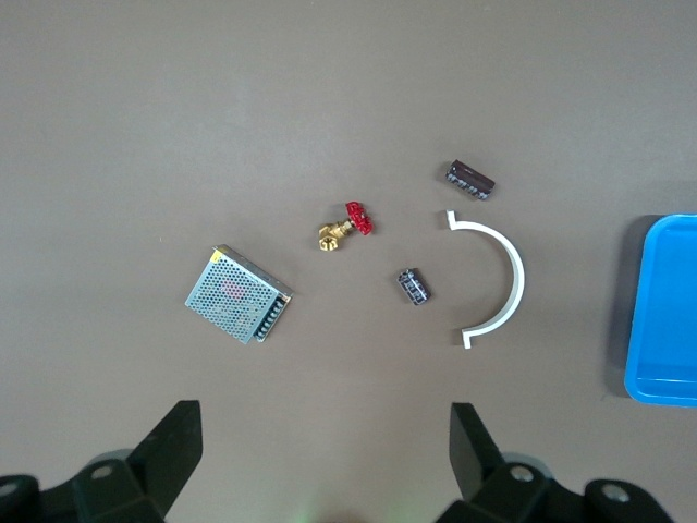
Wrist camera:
Question: Before grasping the white curved clip, what lateral and vertical alignment move is needed? Use mm. Digits only. Count right and down as positive.
Answer: 150, -80

Question: How deep is the white curved clip relative to the fingertips, in the gripper's pointing direction? Use mm. Digits only.
Answer: 414

